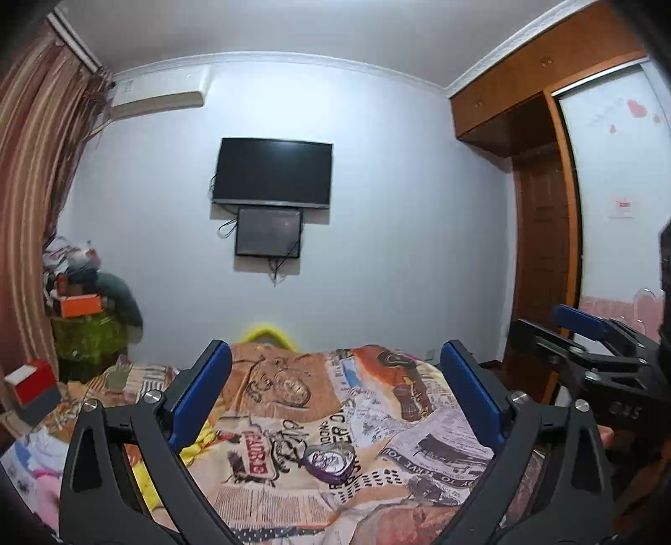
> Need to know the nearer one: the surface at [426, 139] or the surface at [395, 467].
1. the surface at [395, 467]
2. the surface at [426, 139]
1
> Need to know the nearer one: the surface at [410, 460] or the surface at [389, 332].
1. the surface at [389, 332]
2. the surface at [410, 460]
2
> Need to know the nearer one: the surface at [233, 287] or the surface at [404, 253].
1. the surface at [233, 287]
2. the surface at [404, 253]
1
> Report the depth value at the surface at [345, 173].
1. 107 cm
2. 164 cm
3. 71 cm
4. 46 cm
2
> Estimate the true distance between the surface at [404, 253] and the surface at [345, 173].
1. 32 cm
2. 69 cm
2
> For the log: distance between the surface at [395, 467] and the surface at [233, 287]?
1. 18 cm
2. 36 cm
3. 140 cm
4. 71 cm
3
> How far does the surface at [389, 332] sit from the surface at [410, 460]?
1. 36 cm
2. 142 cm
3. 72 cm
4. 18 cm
2
